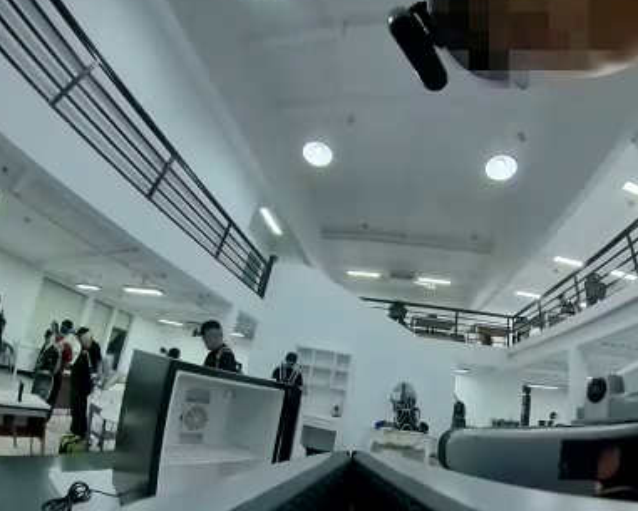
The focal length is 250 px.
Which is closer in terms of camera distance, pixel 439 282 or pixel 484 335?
pixel 484 335

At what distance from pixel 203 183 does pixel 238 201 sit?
0.894 m

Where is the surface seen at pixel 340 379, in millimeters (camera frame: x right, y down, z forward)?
(330, 1992, 3732)

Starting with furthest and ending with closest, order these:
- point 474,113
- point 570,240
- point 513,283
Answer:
point 513,283
point 570,240
point 474,113

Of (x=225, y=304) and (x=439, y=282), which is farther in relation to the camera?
(x=439, y=282)

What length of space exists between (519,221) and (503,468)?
19.303 ft

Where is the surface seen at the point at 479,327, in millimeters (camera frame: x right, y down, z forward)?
(3707, 1502, 4960)

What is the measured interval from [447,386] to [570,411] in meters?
2.012

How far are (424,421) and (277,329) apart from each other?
298.6cm

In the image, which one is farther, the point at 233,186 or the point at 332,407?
the point at 233,186

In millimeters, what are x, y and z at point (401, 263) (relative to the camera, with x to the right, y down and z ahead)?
(2139, 167, 6481)

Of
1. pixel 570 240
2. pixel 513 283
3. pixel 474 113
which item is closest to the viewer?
pixel 474 113

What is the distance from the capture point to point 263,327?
4478 millimetres

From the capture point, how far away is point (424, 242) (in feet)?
18.707

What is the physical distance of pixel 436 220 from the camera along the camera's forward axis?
201.93 inches

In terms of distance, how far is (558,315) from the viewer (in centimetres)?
326.2

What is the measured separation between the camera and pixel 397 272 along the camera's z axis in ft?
21.589

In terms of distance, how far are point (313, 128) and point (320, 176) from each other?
100.8 centimetres

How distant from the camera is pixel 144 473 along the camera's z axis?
387mm

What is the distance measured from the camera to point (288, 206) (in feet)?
18.228

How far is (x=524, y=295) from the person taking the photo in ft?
17.400

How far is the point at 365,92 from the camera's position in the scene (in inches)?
141.44

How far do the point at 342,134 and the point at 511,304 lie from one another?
566.2 centimetres
